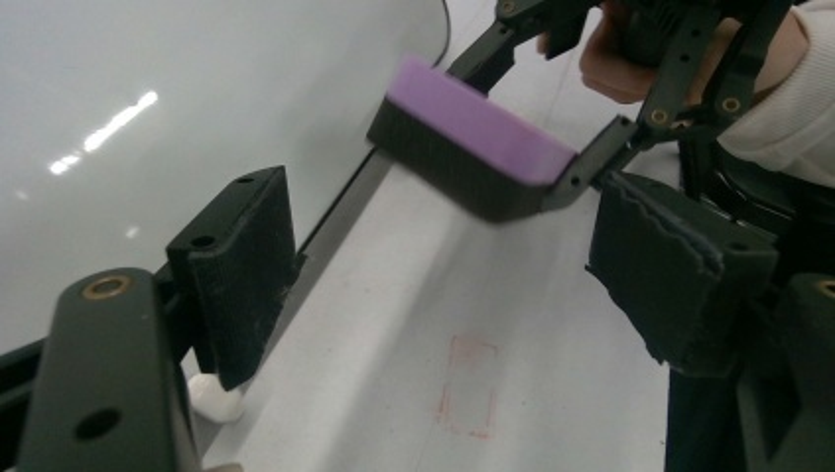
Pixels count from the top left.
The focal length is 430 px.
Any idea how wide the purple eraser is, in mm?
15 millimeters
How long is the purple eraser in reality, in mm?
63 millimeters
